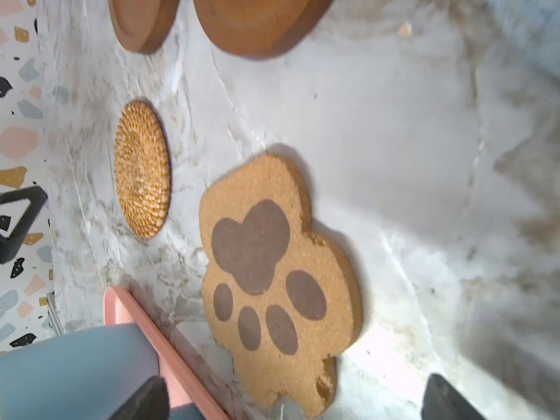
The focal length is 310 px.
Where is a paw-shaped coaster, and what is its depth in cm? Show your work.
Position in the image: (281, 294)
Opposite edges: (217, 182), (334, 395)
Apparent span = √((334 - 217)² + (395 - 182)²) = 243 px
True span ≈ 11.8 cm
Distance = focal length · true span / apparent span = 310 · 11.8 / 243 = 15.1 cm
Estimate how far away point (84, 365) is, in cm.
23.7
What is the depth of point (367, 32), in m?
0.116
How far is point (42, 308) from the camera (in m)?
0.692
